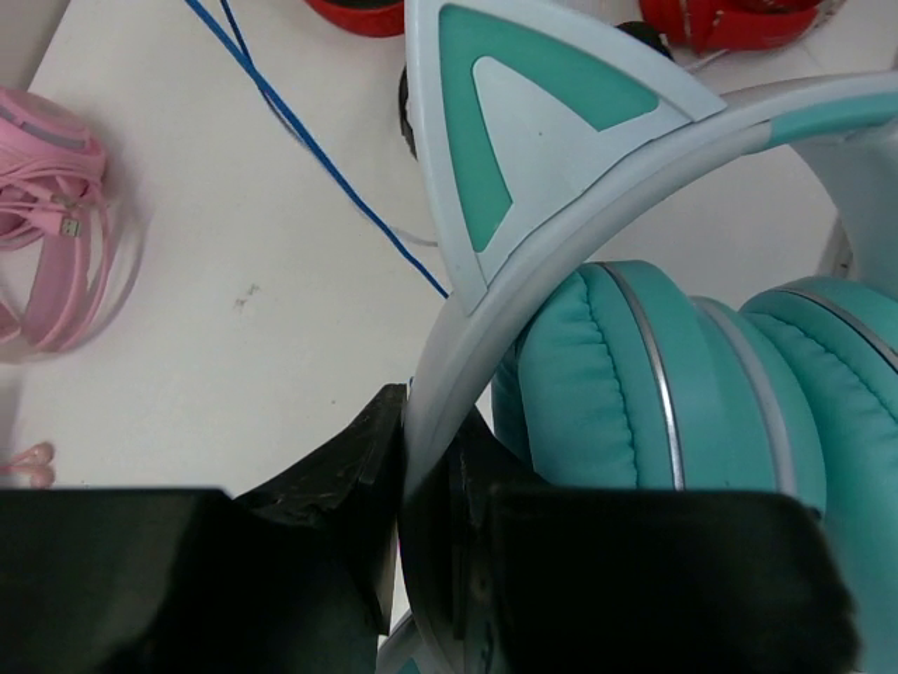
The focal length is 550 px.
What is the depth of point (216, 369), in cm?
43.8
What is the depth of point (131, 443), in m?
0.444
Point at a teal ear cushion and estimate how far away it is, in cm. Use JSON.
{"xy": [849, 385], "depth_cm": 9.8}
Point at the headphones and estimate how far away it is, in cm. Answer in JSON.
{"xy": [51, 155], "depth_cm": 41.4}
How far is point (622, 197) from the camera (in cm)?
8.8
